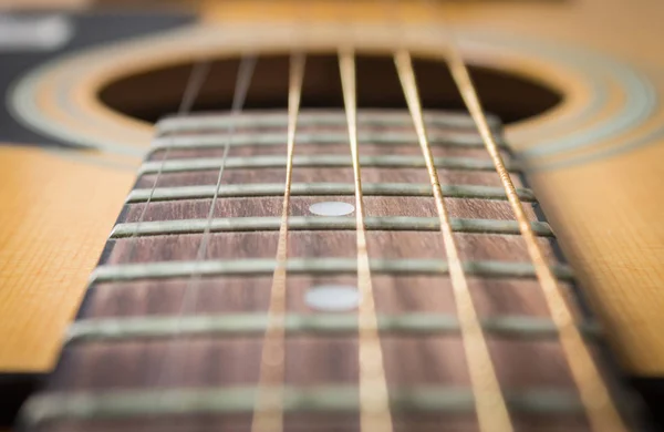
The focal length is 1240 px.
Can you tell me which is farther away, the fret wire at x=291, y=402 or the guitar neck? The guitar neck
The dark sound hole interior at x=325, y=89 to the guitar neck at x=227, y=266, how far? No need to be exact. Approx. 12 cm
depth from camera for the dark sound hole interior
No need to be exact. Approx. 26 cm
Can you tell how far the white dot inlay at x=333, y=298 is from the camera? No need to be exact. Approx. 14 cm
